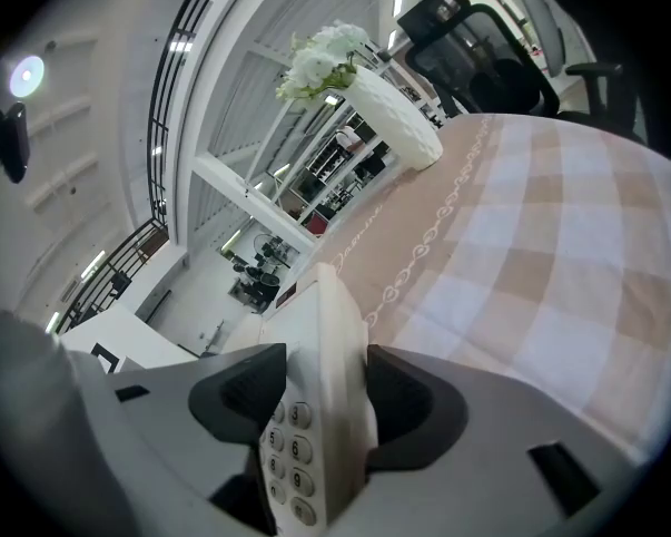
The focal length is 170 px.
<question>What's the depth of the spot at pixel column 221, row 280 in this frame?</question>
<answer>roughly 13.4 feet</answer>
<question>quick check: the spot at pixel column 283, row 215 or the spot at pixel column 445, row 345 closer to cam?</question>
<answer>the spot at pixel column 445, row 345</answer>
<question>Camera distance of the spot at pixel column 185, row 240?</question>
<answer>roughly 8.8 feet</answer>
